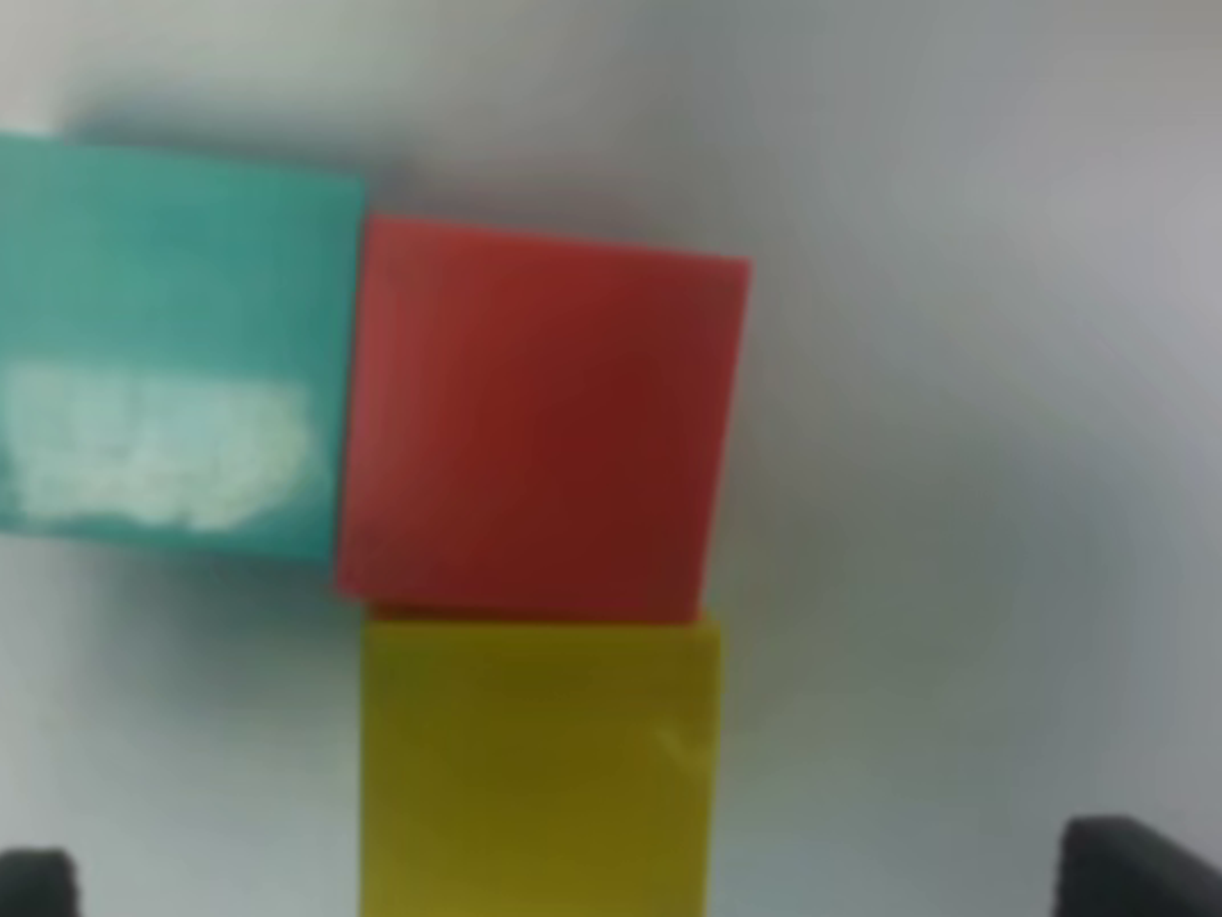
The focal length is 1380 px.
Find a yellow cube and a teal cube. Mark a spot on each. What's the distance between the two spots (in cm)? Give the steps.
Yellow cube: pixel (536, 788), depth ≈ 15.6 cm
Teal cube: pixel (140, 341), depth ≈ 14.3 cm
Offset in the image plane ≈ 6.3 cm
Depth offset = 15.6 - 14.3 = 1.3 cm
Distance = sqrt(offset in the image plane^2 + depth offset^2) = sqrt(6.3^2 + 1.3^2) = 6.4 cm
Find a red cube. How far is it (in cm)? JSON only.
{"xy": [546, 420], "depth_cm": 14.7}
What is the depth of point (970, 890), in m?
0.205
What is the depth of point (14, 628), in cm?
18.5
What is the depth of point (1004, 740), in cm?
20.0
